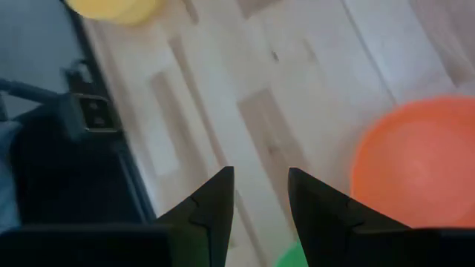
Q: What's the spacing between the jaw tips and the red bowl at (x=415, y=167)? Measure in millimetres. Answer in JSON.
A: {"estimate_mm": 168}
